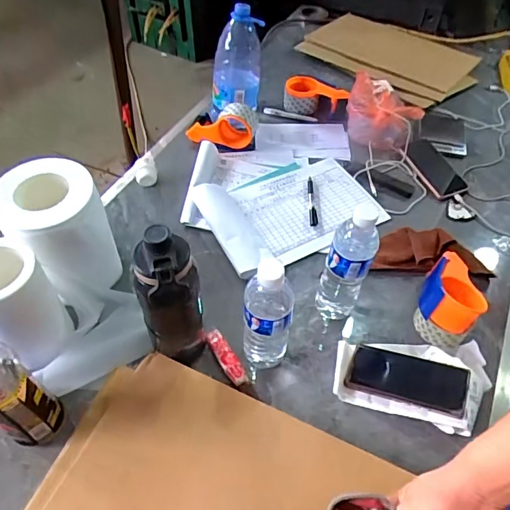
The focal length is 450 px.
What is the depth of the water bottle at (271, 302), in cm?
61.6
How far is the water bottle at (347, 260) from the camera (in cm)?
66.6
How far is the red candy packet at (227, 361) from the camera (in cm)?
68.6
